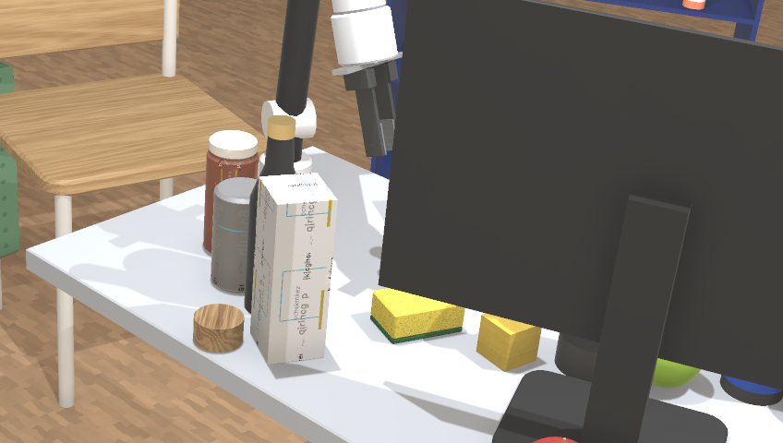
The distance between the lens and the spot at [57, 106] is 8.1 ft.
The z-distance from the camera to the cylinder at [218, 328] is 4.5 ft.
The actual distance between the cylinder at [218, 328] and the block at [507, 341] is close to 1.0 ft.
The z-distance from the camera to the spot at [412, 158] is 4.1 ft.
The photo places the block at [507, 341] at a depth of 4.6 ft.
The box at [292, 267] is at a depth of 4.4 ft.
The distance from the camera to the sponge at [413, 316] is 4.7 ft.
